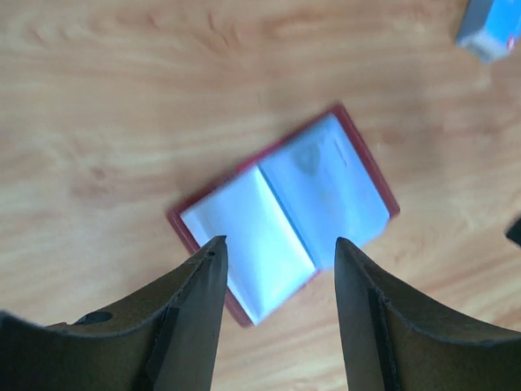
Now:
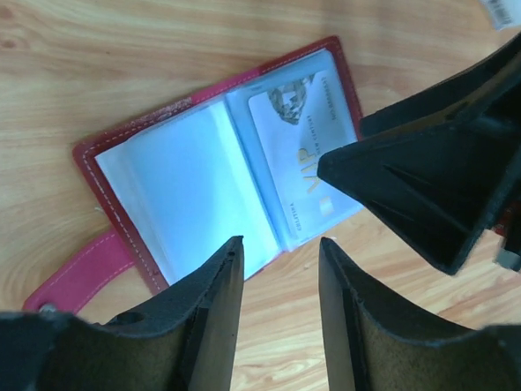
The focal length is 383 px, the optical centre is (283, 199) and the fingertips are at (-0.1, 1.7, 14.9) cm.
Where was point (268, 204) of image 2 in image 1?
[300, 233]
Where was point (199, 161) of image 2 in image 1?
[247, 213]
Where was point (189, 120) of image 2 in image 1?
[237, 184]
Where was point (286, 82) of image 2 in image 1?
[303, 146]
